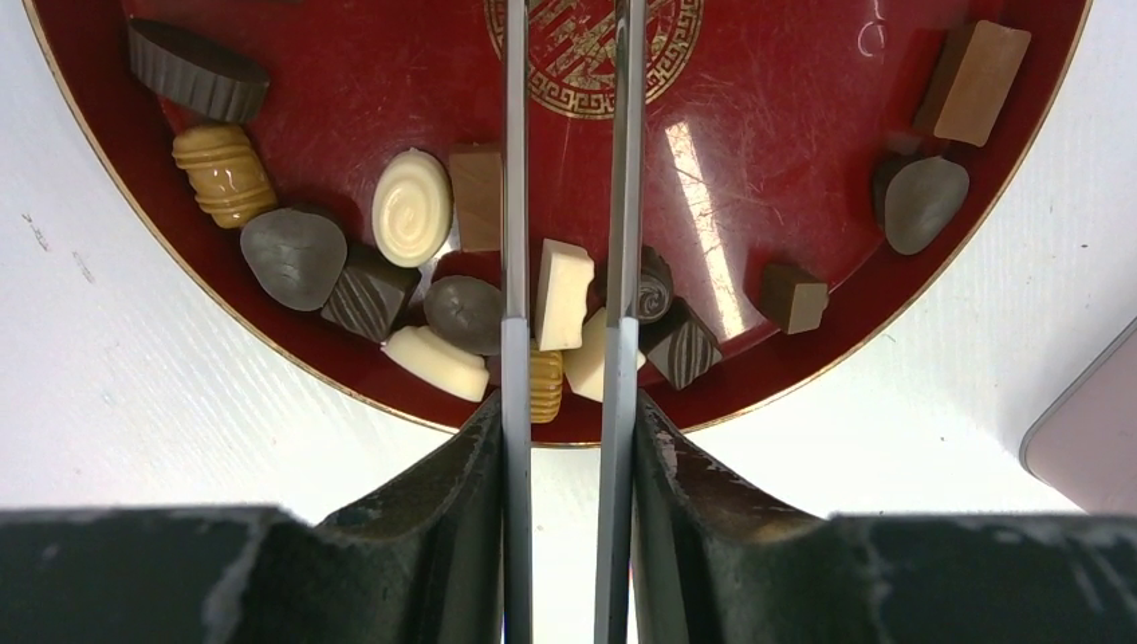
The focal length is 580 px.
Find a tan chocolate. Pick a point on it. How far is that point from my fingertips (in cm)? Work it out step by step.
Where the fingertips would meet: pixel (570, 396), depth ≈ 14.9 cm
Tan chocolate: pixel (984, 46), depth ≈ 18.6 cm
Ahead = object depth - fingertip depth = 18.6 - 14.9 = 3.7 cm
Right of the fingertips ≈ 13.4 cm
Down from the fingertips ≈ -10.8 cm
Total distance = √(ahead² + right² + down²) = √(3.7² + 13.4² + (-10.8)²) = 17.6 cm
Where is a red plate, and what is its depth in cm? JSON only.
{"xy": [787, 81], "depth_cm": 19.8}
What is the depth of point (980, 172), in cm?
20.0
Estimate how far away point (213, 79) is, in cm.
15.9
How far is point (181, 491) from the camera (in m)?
0.237
